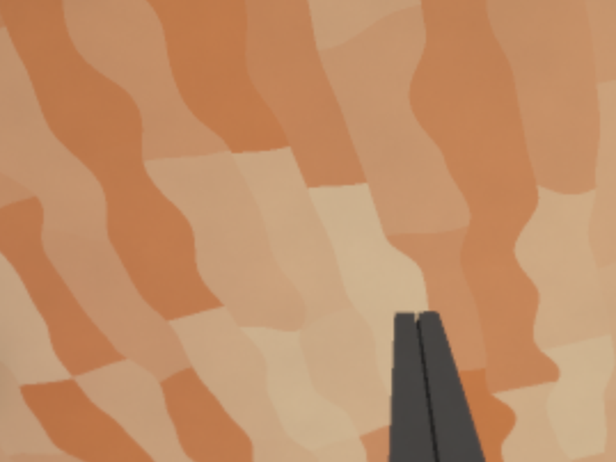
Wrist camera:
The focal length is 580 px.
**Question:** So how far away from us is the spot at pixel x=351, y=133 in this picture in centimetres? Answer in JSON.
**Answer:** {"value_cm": 25.0}

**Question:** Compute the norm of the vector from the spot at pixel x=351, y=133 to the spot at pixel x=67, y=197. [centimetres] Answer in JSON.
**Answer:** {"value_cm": 13.2}

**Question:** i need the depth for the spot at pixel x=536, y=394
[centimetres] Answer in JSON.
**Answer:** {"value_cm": 34.9}

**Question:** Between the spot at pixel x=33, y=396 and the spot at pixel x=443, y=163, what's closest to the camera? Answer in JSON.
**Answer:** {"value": "spot at pixel x=443, y=163"}

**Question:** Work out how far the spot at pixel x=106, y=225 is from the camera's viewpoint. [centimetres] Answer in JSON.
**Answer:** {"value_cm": 28.5}

